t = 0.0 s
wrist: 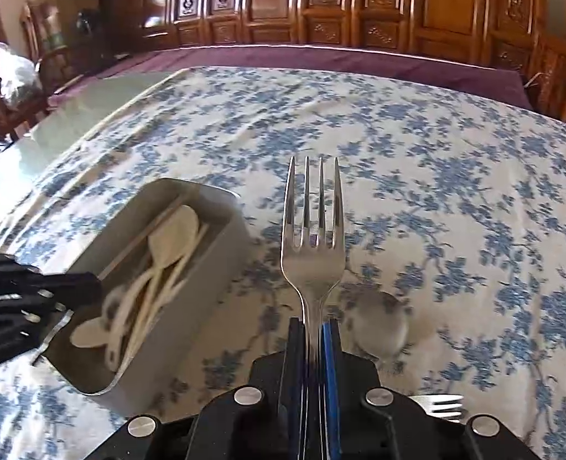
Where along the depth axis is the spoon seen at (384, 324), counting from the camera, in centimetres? 25.2
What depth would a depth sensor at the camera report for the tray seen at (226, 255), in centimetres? 28.0
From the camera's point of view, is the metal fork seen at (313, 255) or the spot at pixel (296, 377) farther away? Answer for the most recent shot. metal fork seen at (313, 255)
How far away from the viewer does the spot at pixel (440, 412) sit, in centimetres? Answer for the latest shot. 19.4
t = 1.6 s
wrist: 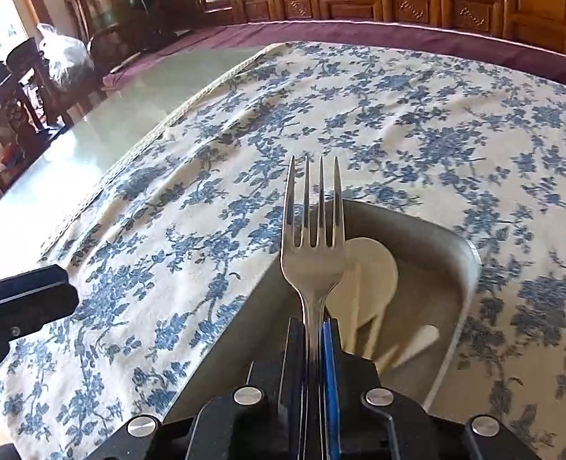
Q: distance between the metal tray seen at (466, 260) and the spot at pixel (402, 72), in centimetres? 39.6
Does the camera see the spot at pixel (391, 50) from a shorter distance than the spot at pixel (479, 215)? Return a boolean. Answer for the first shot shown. False
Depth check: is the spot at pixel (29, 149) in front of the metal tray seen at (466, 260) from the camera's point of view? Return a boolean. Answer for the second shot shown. False
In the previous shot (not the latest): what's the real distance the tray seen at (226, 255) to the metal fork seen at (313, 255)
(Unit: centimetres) 15.2
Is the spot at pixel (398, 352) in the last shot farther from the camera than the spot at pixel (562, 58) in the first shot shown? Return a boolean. False
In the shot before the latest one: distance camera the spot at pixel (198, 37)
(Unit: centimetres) 143.6
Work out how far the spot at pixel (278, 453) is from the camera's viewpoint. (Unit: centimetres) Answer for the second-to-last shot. 6.4
